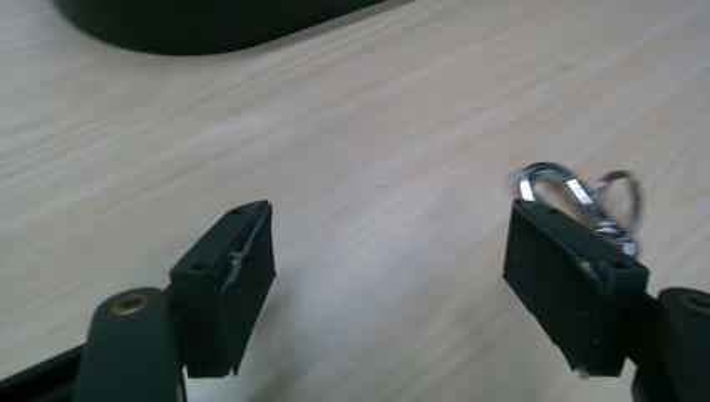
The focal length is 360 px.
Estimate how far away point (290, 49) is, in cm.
17.6
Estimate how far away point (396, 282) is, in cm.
12.3
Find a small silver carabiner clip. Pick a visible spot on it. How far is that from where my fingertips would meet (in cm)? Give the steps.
Where the fingertips would meet: pixel (386, 225), depth ≈ 11.4 cm
Small silver carabiner clip: pixel (588, 198), depth ≈ 14.1 cm
Forward = object depth − fingertip depth = 14.1 − 11.4 = 2.7 cm
Right of the fingertips ≈ 8.1 cm
Down from the fingertips ≈ -0.9 cm
Distance = √(forward² + right² + down²) = √(2.7² + 8.1² + (-0.9)²) = 8.6 cm
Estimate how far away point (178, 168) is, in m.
0.137
